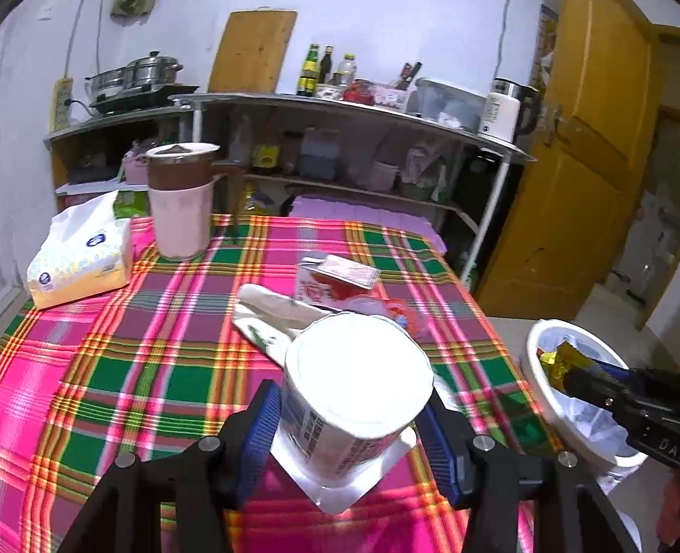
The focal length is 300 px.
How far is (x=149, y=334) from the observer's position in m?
0.231

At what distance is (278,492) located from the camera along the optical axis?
145mm

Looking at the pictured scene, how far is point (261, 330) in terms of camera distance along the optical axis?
24.5cm

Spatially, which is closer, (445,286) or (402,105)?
(445,286)

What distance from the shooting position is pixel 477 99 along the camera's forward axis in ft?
3.001

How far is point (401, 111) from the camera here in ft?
3.571

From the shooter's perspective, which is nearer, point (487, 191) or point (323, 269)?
point (323, 269)

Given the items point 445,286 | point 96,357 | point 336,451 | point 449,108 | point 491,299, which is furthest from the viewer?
point 491,299

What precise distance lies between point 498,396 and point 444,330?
0.096 metres

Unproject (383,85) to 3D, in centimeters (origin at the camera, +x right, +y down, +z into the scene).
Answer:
(17.3, -80.5, 106.4)

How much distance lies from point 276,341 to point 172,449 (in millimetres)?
122

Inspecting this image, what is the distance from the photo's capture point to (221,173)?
327 millimetres

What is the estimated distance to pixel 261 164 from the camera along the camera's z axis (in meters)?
1.126

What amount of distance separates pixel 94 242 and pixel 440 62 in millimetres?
1408

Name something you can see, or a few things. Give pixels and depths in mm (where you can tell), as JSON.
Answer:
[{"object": "pink jug", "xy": [180, 204], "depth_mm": 300}, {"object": "bin", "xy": [533, 360], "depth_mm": 270}, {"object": "white paper cup", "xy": [355, 375], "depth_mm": 87}, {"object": "plaid tablecloth", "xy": [156, 355], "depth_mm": 215}, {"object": "tissue pack", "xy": [77, 257]}]

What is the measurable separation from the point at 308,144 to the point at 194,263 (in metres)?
0.913

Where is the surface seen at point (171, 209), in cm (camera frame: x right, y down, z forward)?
(-19.3, -8.1, 29.9)

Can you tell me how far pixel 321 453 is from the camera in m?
0.087
